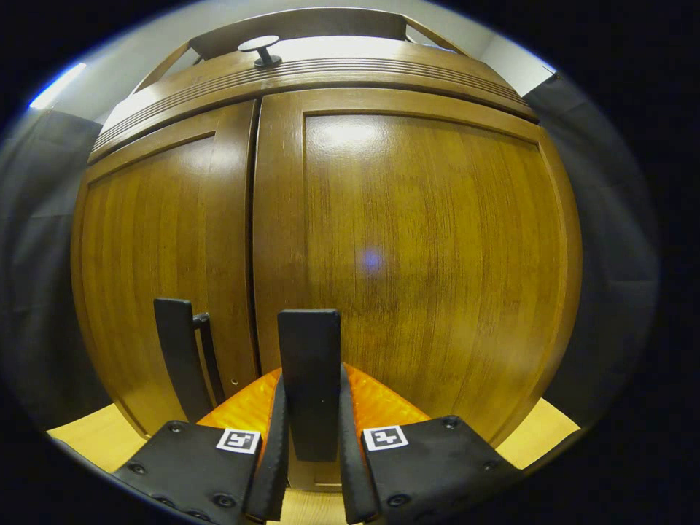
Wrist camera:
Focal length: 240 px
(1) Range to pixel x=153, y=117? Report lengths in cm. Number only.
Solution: 13.5
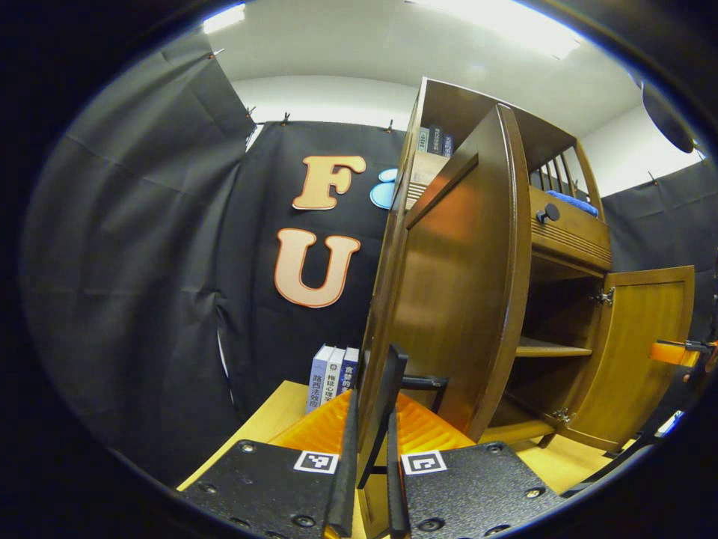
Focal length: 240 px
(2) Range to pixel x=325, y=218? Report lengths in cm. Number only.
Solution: 33.2
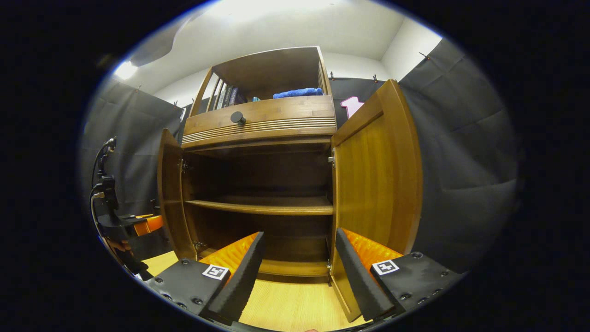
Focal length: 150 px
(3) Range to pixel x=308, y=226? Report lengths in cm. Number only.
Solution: 80.1
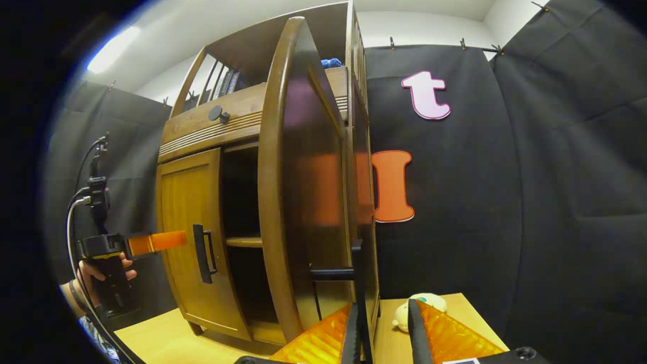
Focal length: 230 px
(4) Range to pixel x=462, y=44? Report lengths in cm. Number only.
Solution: 88.0
